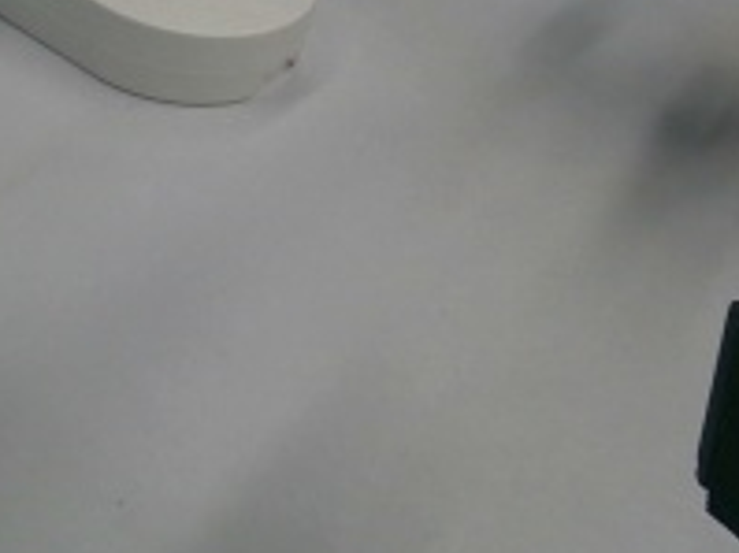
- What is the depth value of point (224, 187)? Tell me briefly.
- Roughly 26.3 centimeters from the viewpoint.
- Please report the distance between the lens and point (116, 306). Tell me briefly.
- 22.0 centimeters, roughly.
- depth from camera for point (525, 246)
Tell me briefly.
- Somewhere near 29.1 centimeters.
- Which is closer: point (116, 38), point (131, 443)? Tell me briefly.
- That would be point (131, 443).
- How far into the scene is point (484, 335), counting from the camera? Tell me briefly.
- Approximately 25.8 centimeters.
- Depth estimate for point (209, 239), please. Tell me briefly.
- Approximately 24.6 centimeters.
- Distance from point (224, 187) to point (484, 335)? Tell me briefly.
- I get 9.5 centimeters.
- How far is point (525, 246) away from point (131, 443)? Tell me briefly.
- Just about 15.6 centimeters.
